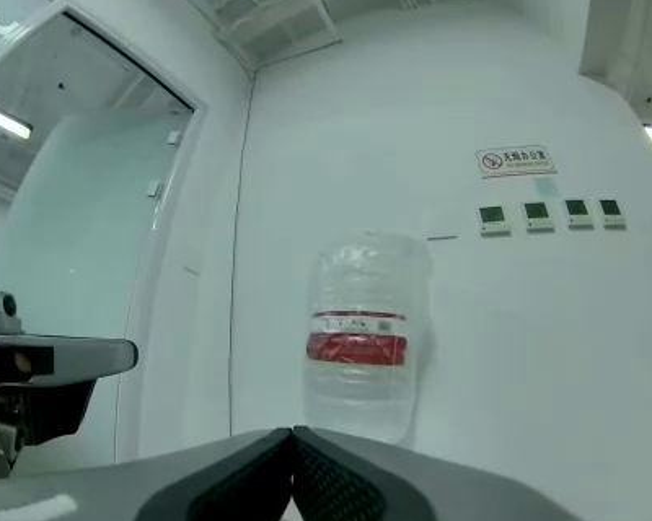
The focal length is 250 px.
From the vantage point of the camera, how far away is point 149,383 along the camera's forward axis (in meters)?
0.750

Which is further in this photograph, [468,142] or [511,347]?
[468,142]

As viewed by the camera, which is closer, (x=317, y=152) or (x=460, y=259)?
(x=460, y=259)

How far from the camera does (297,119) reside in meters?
1.266

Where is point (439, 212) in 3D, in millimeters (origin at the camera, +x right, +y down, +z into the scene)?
(365, -161, 782)

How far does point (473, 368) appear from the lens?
0.570 meters

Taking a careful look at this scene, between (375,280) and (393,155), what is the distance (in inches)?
25.10

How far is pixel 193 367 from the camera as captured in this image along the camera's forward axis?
2.976 feet

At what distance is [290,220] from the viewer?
999mm

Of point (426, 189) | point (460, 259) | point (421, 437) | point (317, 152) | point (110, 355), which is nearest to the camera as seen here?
point (110, 355)

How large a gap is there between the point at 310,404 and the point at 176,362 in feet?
2.424

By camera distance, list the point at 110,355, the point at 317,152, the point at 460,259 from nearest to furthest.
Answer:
1. the point at 110,355
2. the point at 460,259
3. the point at 317,152

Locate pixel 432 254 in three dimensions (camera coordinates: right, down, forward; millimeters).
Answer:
(325, -23, 737)

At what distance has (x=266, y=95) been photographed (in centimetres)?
152.8

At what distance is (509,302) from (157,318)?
124.3 centimetres

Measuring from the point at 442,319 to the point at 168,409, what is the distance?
1098 millimetres

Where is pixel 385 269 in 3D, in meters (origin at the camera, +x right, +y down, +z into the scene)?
(0.126, 0.017, 0.519)

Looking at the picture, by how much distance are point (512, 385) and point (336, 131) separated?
1.164m

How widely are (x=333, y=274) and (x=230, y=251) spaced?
687 mm

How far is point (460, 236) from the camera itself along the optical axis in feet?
2.388

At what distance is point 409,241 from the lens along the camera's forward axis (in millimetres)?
527

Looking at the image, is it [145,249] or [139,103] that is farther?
[139,103]

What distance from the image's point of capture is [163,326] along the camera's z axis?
2.857ft
